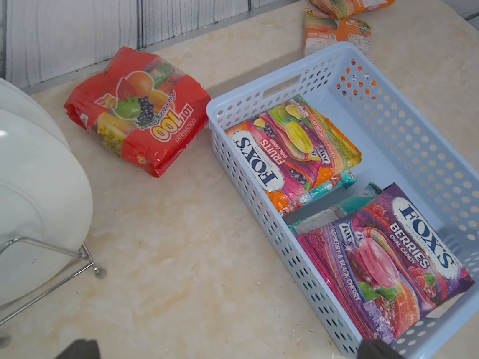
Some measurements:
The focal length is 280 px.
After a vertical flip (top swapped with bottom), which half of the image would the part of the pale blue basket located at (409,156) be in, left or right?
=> right
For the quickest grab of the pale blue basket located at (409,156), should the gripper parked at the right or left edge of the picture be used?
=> right
